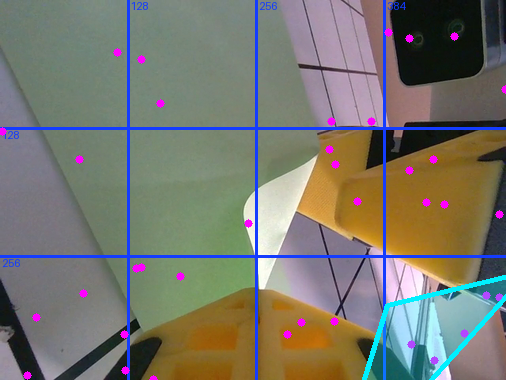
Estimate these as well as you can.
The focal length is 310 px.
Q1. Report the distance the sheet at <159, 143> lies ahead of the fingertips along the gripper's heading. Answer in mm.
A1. 59 millimetres

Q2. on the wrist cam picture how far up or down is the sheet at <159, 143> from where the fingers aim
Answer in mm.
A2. up 32 millimetres

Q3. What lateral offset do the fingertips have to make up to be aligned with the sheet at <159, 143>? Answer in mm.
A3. left 41 millimetres

